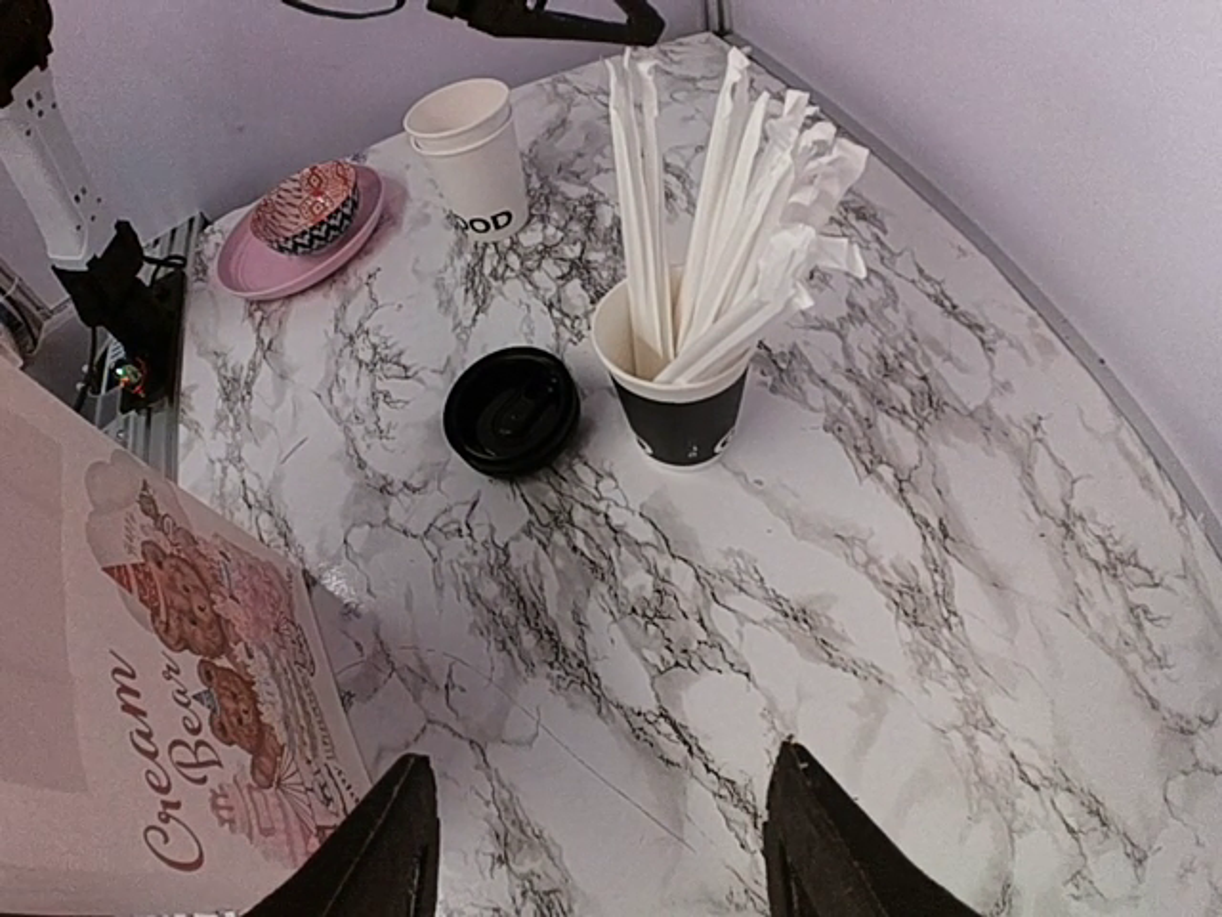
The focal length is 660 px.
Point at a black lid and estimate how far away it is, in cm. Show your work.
Pixel: (516, 405)
Opposite edges: (465, 459), (561, 364)
Span in pixels = sqrt((561 - 465)**2 + (459 - 364)**2) = 135 px
True span ~ 8.9 cm
Depth = focal length * true span / span in pixels = 660 * 8.9 / 135 = 43.5 cm
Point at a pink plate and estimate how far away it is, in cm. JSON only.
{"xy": [252, 272], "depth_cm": 60.4}
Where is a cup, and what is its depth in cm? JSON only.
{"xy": [461, 128], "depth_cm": 44.7}
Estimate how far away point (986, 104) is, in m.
0.43
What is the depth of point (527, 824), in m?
0.32
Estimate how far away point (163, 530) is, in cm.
27.4
